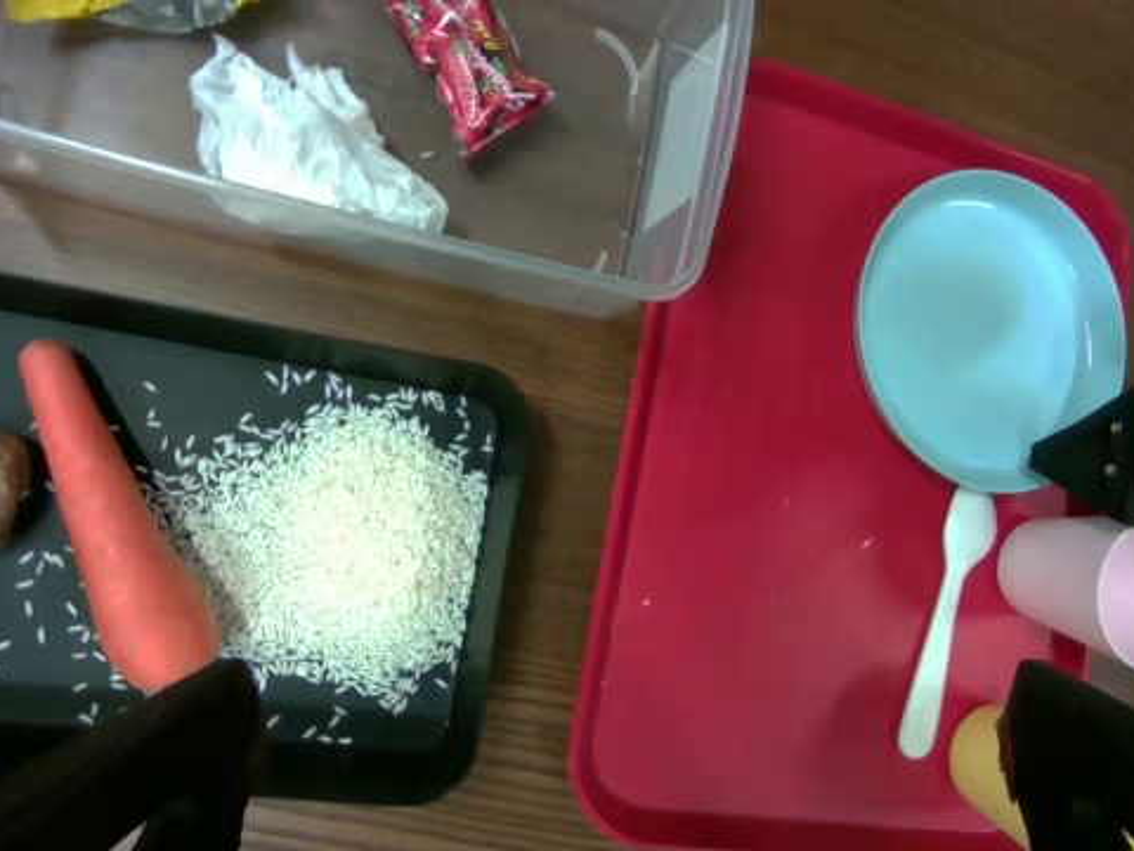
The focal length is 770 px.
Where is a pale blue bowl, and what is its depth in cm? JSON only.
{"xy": [993, 322], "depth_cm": 45.2}
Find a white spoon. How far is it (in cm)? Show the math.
Pixel: (972, 511)
Edge pixels: (913, 756), (979, 492)
Size in pixels = √((979 − 913)² + (756 − 492)²) = 272 px
Physical size ≈ 15.0 cm
Distance from the camera = focal length × physical size / size in pixels = 770 × 15.0 / 272 = 42.5 cm
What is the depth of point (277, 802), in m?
0.334
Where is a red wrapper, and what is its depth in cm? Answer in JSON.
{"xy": [461, 43], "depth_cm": 35.0}
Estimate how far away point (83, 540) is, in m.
0.293
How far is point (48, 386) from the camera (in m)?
0.302
